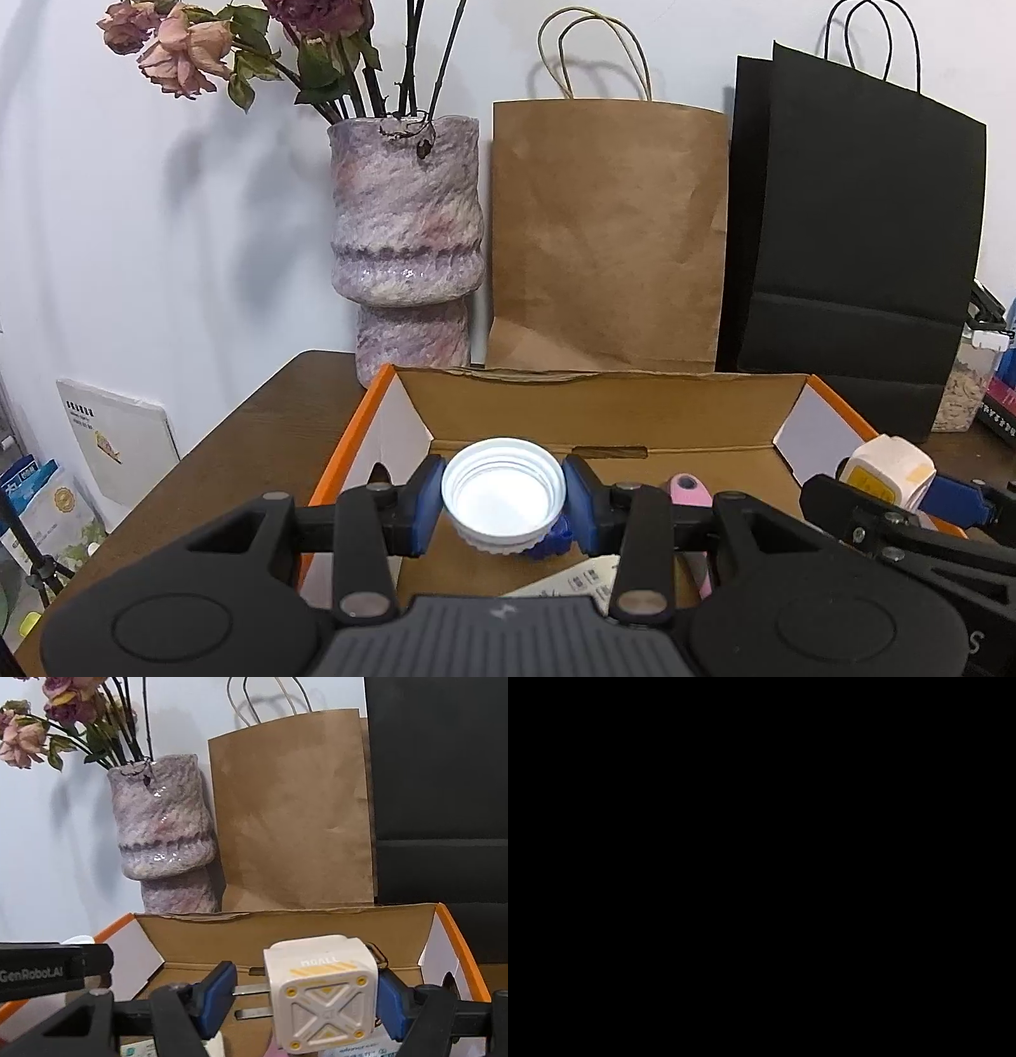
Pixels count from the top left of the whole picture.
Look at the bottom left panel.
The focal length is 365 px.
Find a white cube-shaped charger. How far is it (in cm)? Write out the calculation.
Pixel: (321, 993)
Endpoints: (270, 1001), (377, 985)
Apparent size = √((377 - 270)² + (1001 - 985)²) = 108 px
True size ≈ 3.7 cm
Distance from the camera = focal length · true size / apparent size = 365 · 3.7 / 108 = 12.5 cm
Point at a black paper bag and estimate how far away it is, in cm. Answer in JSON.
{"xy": [489, 785], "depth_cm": 29.8}
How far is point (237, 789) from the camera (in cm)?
44.4
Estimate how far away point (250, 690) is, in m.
0.444
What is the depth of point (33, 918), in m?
0.792
